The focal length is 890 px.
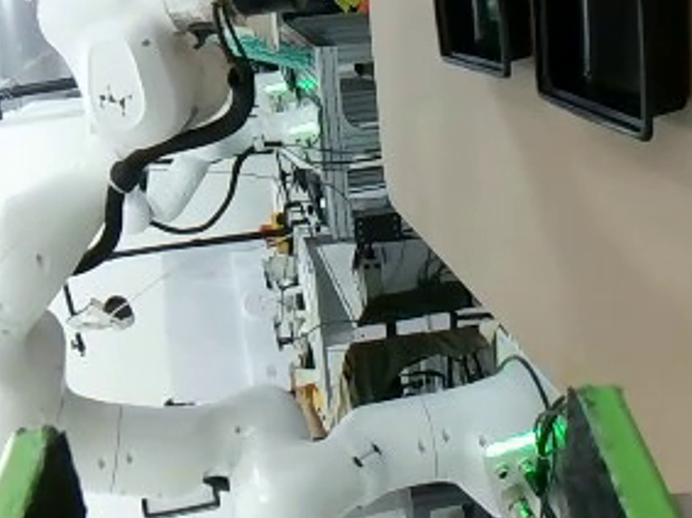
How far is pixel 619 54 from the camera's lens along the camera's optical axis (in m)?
0.46

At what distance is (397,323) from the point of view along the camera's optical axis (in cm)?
293.1

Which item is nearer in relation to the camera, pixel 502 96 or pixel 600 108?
pixel 600 108

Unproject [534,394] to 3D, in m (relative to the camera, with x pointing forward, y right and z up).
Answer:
(1.080, 0.233, -0.171)

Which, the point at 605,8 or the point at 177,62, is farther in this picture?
the point at 177,62

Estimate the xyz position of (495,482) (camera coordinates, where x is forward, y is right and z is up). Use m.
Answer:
(1.057, 0.181, -0.276)

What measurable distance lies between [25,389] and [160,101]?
0.38 meters

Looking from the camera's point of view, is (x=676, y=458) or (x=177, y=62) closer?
(x=676, y=458)

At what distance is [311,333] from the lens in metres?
2.74

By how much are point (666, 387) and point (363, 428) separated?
593 mm

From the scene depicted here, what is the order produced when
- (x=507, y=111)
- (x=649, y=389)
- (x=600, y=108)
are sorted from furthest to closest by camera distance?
(x=507, y=111) > (x=649, y=389) > (x=600, y=108)

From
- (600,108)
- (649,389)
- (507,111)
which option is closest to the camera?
(600,108)

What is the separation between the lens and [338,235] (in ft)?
9.42

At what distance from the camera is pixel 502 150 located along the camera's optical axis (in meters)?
0.69

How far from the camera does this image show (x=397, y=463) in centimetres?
101.8

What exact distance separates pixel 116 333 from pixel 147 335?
11.9 centimetres

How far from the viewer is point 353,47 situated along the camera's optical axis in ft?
8.33

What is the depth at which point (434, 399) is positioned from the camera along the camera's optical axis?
107.8 centimetres

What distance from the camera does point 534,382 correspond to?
3.583ft

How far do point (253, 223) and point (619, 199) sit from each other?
8.914ft

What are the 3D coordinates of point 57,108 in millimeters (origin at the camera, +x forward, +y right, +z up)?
(4187, -1431, 729)

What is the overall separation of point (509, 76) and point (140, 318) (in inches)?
103.37

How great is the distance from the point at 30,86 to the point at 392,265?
2.52 meters
